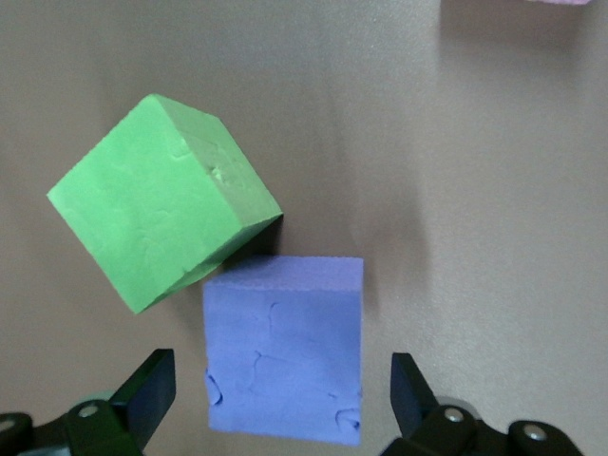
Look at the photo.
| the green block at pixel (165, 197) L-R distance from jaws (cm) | left: 4.1 |
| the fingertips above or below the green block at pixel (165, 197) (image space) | below |
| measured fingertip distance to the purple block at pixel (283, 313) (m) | 0.045 |
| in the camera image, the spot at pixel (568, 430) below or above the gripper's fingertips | below |
